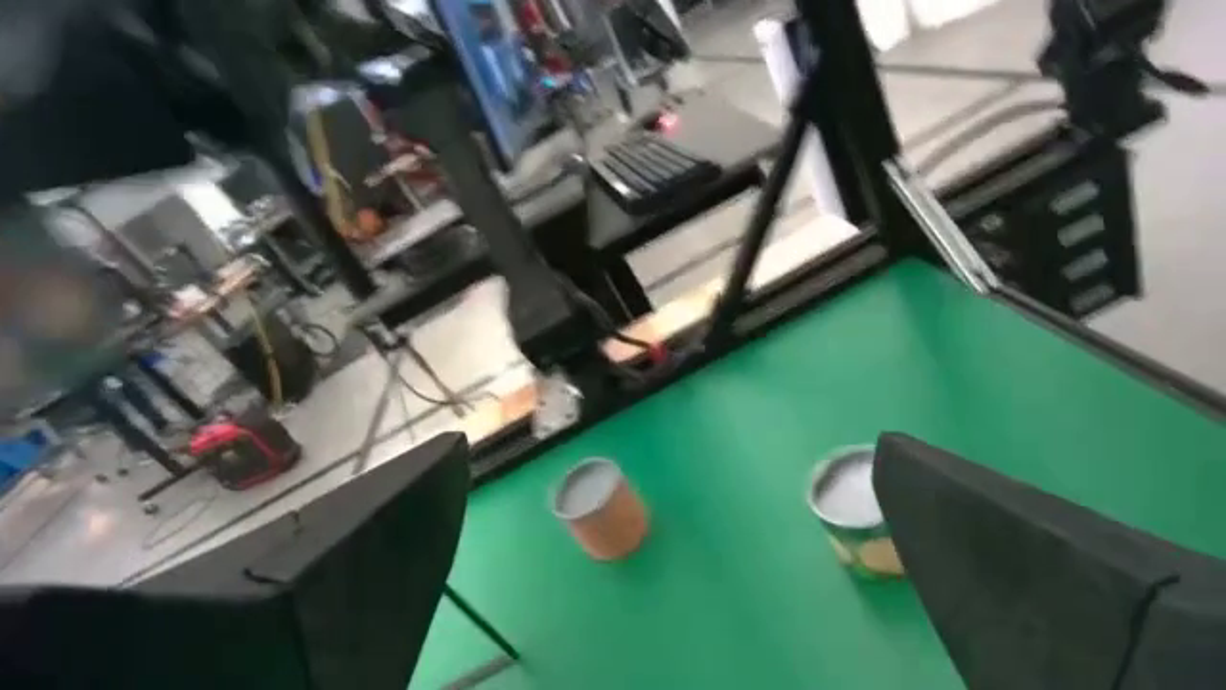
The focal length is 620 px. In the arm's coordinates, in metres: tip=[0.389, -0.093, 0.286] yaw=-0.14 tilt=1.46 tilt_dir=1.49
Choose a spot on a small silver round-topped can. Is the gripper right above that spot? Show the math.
Small silver round-topped can: at (840, 497)
Spot straight below the gripper: below the picture
Gap right in the picture ≈ 0.028 m
Gap up in the picture ≈ 0.216 m
Picture right, in the arm's axes = (cos(yaw), sin(yaw)) = (cos(-0.14), sin(-0.14)) = (0.990, -0.140)
Picture up, in the arm's axes = (-sin(yaw), cos(yaw)) = (0.140, 0.990)
Move = gap right × picture right + gap up × picture up = 0.028 × (0.990, -0.140) + 0.216 × (0.140, 0.990) = (0.058, 0.210) m
Target = tip + move = (0.389, -0.093) + (0.058, 0.210) = (0.447, 0.117) m
Distance to move = √(0.058² + 0.210²) = 0.218 m
Lined up (within 0.02 m)? 0.218 ≥ 0.02, so no
